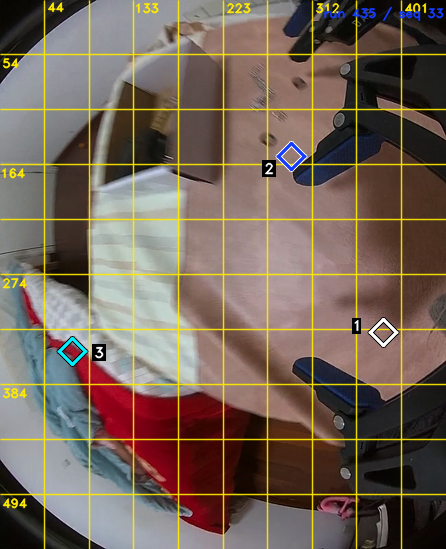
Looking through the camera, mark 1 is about 156 mm away.
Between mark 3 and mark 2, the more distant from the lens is mark 3.
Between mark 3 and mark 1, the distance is 664 mm.
